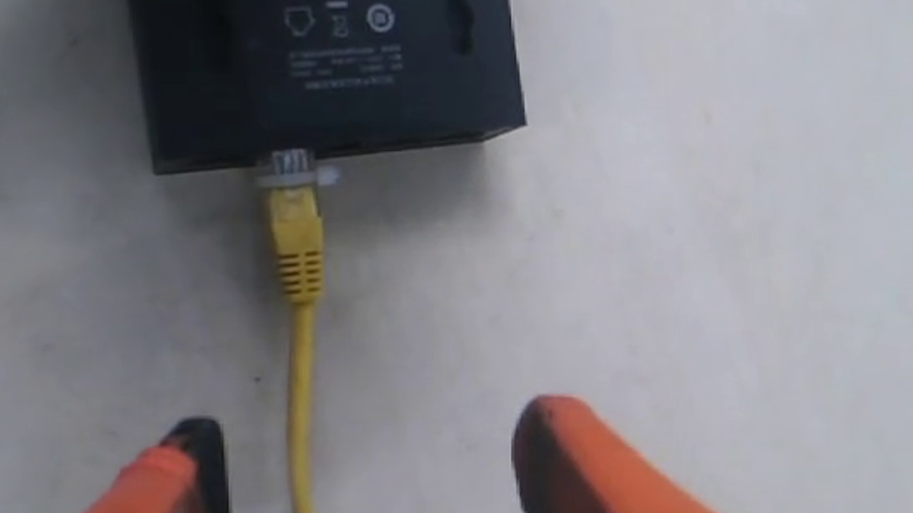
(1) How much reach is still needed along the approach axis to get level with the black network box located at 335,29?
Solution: Close to 75 mm.
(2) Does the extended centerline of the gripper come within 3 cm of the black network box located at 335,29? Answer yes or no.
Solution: no
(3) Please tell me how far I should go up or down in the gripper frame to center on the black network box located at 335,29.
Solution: Shift 57 mm up.
